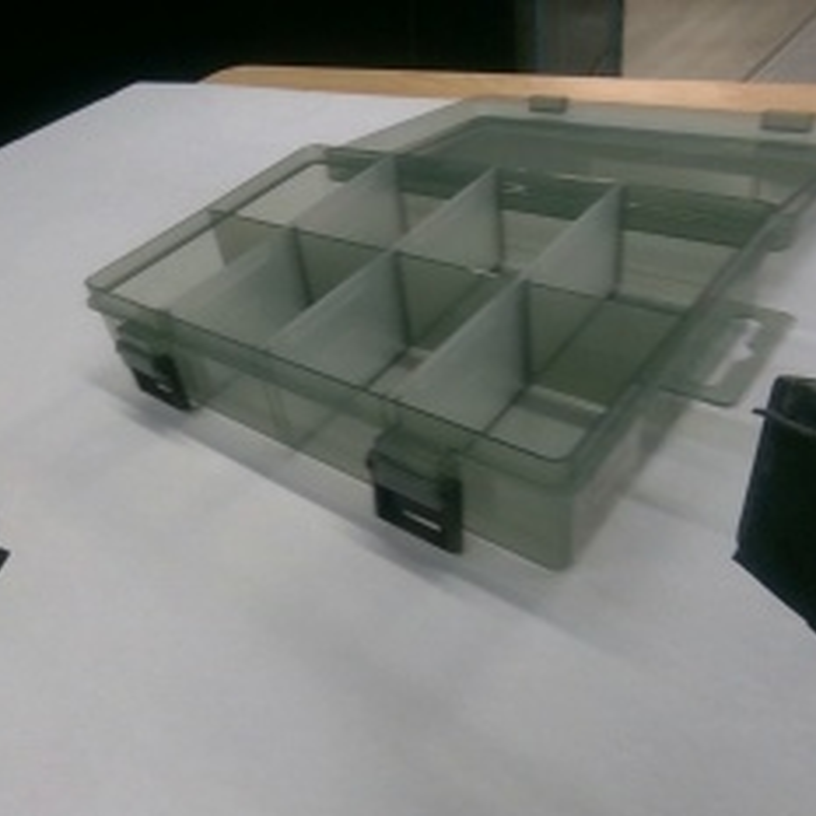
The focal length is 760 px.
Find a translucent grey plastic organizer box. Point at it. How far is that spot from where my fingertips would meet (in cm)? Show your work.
Where the fingertips would meet: pixel (367, 464), depth ≈ 11.2 cm
Translucent grey plastic organizer box: pixel (450, 302), depth ≈ 24.9 cm
Ahead = object depth - fingertip depth = 24.9 - 11.2 = 13.7 cm
Right of the fingertips ≈ 3.8 cm
Down from the fingertips ≈ -4.5 cm
Distance = √(ahead² + right² + down²) = √(13.7² + 3.8² + (-4.5)²) = 14.9 cm
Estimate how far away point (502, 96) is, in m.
0.44
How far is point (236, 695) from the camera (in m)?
0.18
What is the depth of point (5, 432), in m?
0.29
